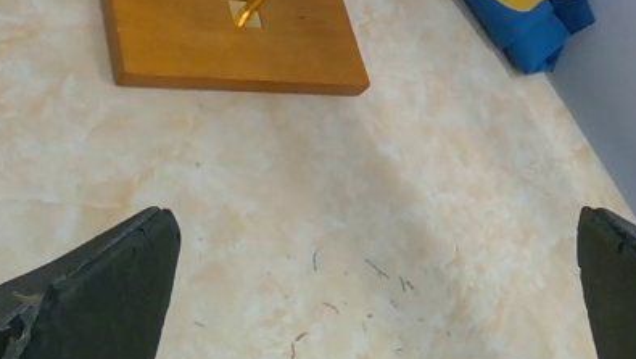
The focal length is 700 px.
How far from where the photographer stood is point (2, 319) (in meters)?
0.089

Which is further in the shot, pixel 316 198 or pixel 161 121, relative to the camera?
pixel 316 198

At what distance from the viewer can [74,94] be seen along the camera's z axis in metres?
0.465

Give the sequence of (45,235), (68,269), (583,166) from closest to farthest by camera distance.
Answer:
(68,269)
(45,235)
(583,166)

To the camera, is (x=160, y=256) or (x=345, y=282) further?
(x=345, y=282)

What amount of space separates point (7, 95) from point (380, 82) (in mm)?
313

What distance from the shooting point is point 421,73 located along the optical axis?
0.664 m

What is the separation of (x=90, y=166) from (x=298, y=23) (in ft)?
0.706

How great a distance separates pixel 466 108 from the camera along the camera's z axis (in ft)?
2.232

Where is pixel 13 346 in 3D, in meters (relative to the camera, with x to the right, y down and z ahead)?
(-0.036, 0.020, 0.087)

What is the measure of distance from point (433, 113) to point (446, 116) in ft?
0.054

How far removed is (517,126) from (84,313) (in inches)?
26.06

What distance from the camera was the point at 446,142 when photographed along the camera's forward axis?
646 mm

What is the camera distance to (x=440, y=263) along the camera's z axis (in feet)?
1.895

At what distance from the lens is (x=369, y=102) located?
61.1 centimetres

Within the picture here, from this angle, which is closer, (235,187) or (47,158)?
(47,158)

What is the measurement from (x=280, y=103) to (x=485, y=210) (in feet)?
0.720

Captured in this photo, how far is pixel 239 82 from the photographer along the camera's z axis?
525mm

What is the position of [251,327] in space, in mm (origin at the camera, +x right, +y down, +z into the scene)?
(-42, 96, 466)

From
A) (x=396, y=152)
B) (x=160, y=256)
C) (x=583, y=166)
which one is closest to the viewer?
(x=160, y=256)

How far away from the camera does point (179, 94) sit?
0.507 meters

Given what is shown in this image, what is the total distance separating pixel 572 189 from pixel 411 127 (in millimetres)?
219

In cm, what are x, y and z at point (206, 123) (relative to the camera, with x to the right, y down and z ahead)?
(-7.9, -4.1, 51.0)
